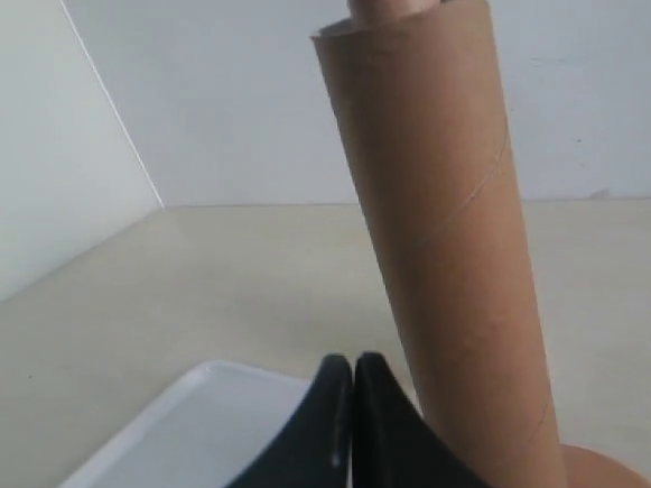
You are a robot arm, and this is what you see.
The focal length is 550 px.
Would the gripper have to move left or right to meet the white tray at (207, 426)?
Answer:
Left for the white tray at (207, 426).
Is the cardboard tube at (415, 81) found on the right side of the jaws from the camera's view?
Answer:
Yes.
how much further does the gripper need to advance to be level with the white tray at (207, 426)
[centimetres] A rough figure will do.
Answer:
About 27 centimetres, forward only.
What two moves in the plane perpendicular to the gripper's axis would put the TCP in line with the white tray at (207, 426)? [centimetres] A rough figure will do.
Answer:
It's 12 centimetres left and 22 centimetres down.
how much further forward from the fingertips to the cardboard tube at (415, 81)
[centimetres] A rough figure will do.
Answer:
5 centimetres from the fingertips.
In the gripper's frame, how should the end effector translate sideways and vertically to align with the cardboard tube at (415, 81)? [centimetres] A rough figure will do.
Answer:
Go 2 centimetres right and 6 centimetres up.
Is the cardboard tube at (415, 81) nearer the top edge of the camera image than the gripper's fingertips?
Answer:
Yes.
